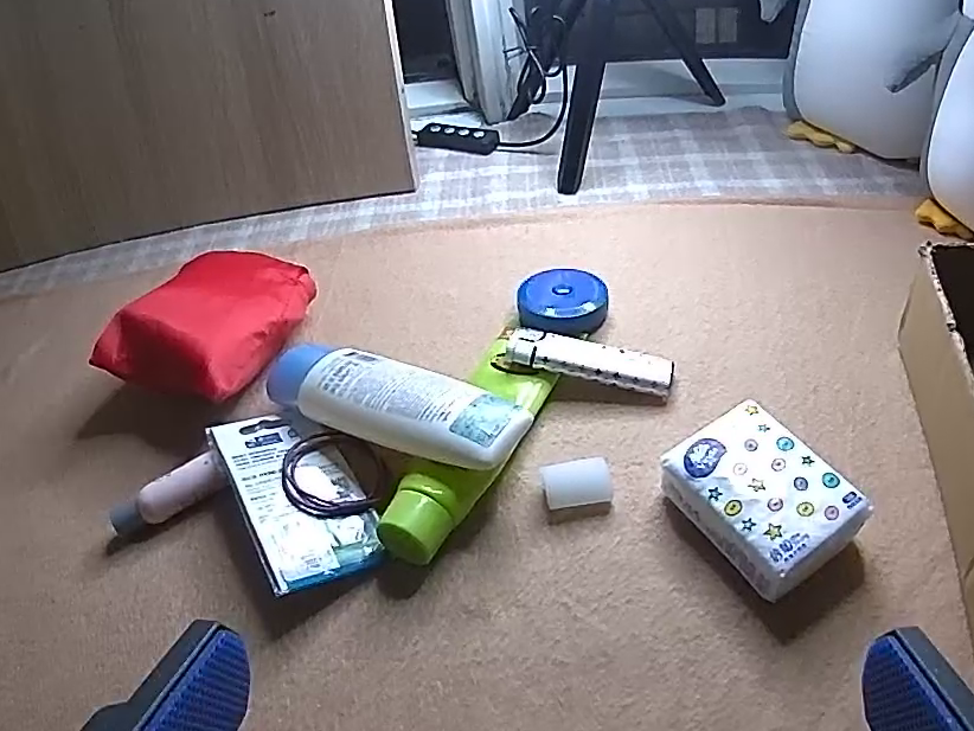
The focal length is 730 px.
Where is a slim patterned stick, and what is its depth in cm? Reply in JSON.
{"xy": [591, 361], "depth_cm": 35.6}
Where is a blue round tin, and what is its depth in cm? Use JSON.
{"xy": [564, 299], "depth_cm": 39.2}
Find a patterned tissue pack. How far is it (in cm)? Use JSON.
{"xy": [763, 498], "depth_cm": 27.9}
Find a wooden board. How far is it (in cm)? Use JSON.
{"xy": [135, 12], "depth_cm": 41.5}
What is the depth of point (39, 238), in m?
0.522
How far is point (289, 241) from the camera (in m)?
0.494
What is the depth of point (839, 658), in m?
0.261
